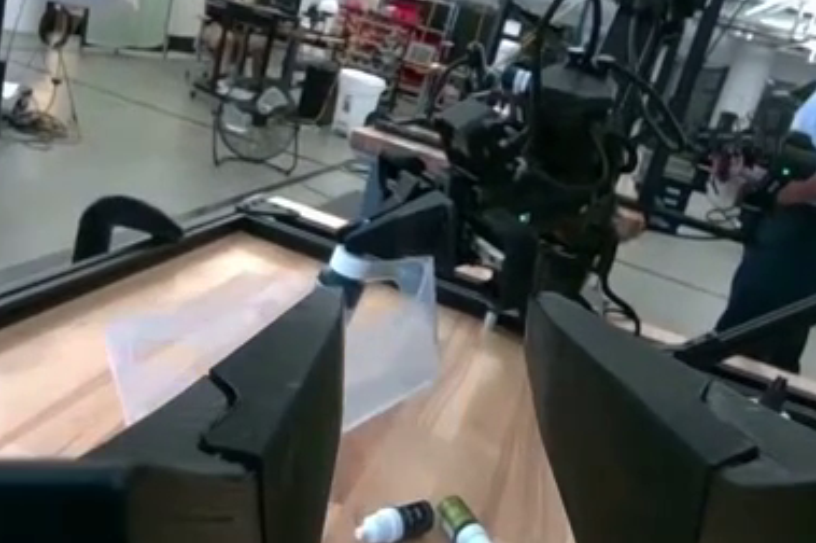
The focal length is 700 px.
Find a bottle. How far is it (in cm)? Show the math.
Location: (403, 522)
Opposite edges: (355, 534), (432, 515)
Apparent size = sqrt((432 - 355)^2 + (534 - 515)^2) = 79 px
True size: about 4.8 cm
Distance = focal length * true size / apparent size = 700 * 4.8 / 79 = 42.5 cm
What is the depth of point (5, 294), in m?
0.549
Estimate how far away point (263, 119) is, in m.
5.247
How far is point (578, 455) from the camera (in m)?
0.087
